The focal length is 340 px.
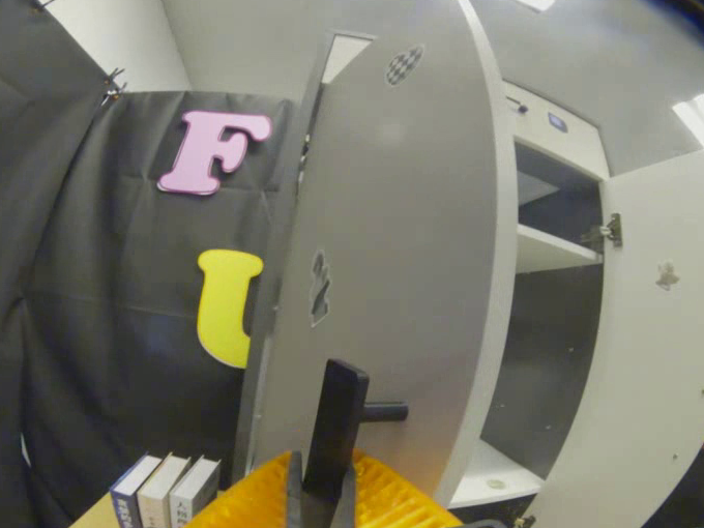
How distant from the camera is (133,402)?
523mm

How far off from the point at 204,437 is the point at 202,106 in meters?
0.899

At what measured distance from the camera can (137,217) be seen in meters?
0.603

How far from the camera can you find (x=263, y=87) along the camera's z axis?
0.843 m

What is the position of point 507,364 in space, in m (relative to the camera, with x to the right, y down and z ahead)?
(0.251, 0.172, 0.460)

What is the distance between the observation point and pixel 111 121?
2.072 feet

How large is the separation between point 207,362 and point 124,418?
0.844 ft

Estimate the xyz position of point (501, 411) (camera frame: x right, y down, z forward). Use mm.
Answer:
(241, 250, 429)

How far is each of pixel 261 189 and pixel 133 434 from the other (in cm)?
67.6

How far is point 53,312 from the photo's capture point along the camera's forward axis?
0.510m

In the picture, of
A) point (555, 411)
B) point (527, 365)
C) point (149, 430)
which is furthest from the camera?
point (149, 430)

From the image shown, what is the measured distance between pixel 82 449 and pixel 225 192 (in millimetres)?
779

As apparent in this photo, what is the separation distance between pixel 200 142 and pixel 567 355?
2.733ft

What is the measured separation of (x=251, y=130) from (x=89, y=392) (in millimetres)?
784

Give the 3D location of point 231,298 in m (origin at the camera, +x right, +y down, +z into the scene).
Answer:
(-0.228, 0.072, 0.592)

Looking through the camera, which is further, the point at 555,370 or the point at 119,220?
the point at 119,220

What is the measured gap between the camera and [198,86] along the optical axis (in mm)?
785

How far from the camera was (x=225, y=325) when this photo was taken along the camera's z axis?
22.81 inches

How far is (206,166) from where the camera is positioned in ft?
2.141

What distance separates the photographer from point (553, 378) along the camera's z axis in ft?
1.148

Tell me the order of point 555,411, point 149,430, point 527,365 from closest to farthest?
point 555,411, point 527,365, point 149,430

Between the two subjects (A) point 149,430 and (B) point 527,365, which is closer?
(B) point 527,365
